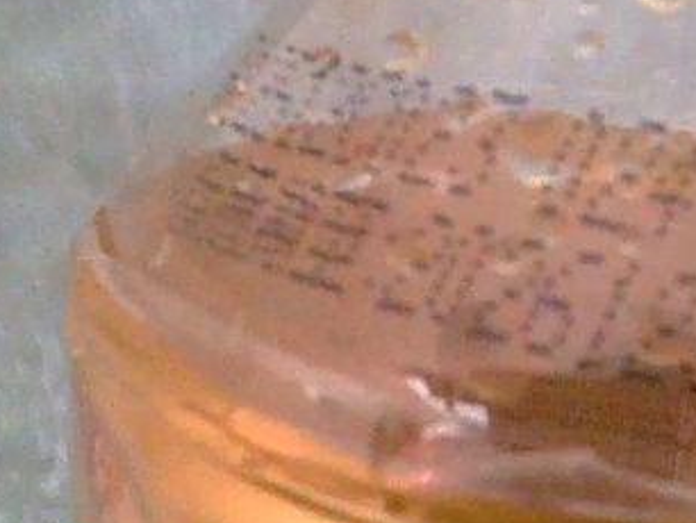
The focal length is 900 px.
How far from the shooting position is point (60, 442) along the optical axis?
0.948 feet

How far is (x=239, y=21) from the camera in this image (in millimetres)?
279

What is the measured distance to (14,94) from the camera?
29.6 cm

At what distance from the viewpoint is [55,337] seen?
0.29 meters

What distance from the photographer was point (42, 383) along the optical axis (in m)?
0.29
